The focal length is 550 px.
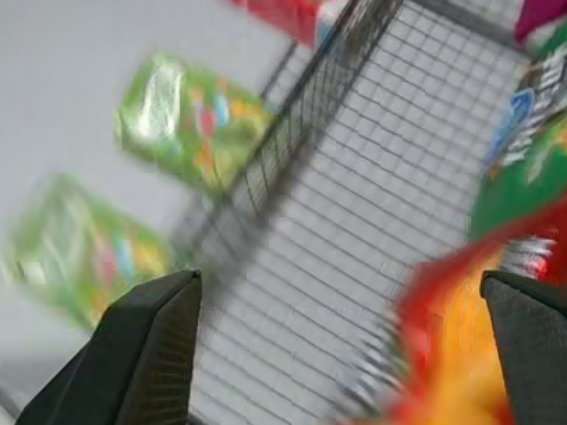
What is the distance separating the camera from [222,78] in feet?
1.229

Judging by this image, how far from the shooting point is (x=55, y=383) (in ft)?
0.226

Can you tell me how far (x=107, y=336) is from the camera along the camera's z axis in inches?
2.96

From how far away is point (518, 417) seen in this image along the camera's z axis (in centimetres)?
9.3

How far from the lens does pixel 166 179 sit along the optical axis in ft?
1.282

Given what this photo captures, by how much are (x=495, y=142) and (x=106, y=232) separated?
0.250 metres

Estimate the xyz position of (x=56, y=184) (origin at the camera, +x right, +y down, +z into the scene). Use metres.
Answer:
(-0.155, -0.019, 0.382)

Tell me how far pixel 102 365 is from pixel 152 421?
0.41 inches

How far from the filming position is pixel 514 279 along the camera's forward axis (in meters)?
0.098

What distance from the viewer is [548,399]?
8.1 centimetres

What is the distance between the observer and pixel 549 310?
82 millimetres

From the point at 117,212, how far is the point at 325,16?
0.191 m

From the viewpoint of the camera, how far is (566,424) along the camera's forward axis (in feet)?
0.245

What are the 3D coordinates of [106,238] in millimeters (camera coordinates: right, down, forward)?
(-113, 17, 354)

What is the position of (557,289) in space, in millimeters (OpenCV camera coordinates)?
(45, 12, 88)

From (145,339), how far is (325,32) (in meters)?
0.347

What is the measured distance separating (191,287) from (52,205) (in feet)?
1.017

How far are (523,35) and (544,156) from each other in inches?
6.69
